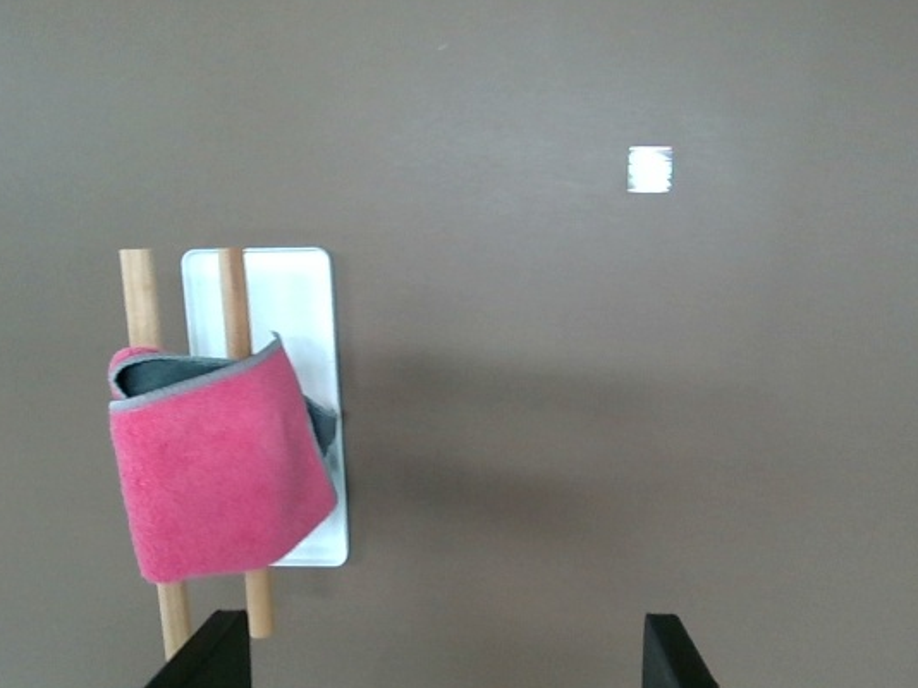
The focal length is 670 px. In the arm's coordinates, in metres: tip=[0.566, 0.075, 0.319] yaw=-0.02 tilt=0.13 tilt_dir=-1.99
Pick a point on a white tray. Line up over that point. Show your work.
White tray: pixel (289, 281)
Going straight down, the gripper lands at: (500, 366)
Gap right in the image ≈ -0.147 m
Gap up in the image ≈ 0.063 m
Image right, in the arm's axes = (cos(yaw), sin(yaw)) = (cos(-0.02), sin(-0.02)) = (1.000, -0.020)
Image up, in the arm's axes = (-sin(yaw), cos(yaw)) = (0.020, 1.000)
Move = gap right * image right + gap up * image up = -0.147 * (1.000, -0.020) + 0.063 * (0.020, 1.000) = (-0.146, 0.066) m
Target = tip + move = (0.566, 0.075) + (-0.146, 0.066) = (0.420, 0.141) m
Length of the move = sqrt((-0.146)^2 + 0.066^2) = 0.160 m
Lined up already (within 0.02 m)? 0.160 >= 0.02, so no
